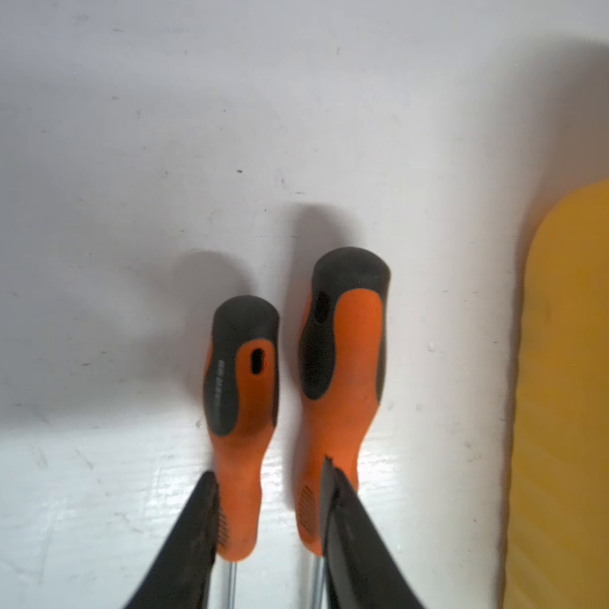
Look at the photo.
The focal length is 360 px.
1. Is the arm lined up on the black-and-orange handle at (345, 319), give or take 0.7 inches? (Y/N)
N
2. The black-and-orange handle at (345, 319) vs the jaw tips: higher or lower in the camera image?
higher
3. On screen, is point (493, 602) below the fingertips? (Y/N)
Y
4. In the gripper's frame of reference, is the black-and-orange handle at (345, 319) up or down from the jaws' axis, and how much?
1.1 inches up
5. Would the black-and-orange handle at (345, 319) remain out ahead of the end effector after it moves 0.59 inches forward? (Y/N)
Y
